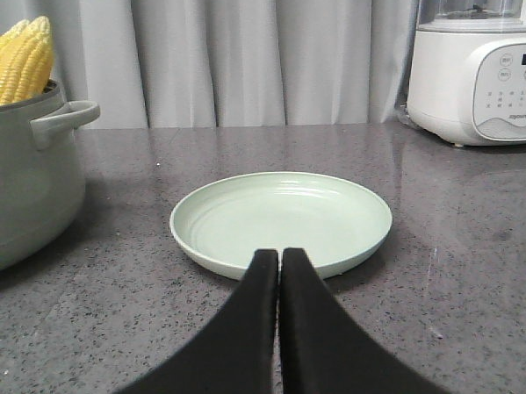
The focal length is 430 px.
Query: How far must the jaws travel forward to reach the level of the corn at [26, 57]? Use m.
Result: 0.30 m
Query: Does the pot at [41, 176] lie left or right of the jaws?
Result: Left
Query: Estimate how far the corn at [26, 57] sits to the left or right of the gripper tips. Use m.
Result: Left: 0.23 m
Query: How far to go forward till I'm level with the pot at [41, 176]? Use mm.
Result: 227 mm
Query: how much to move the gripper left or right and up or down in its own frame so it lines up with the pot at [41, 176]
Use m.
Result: Left: 0.19 m and down: 0.06 m
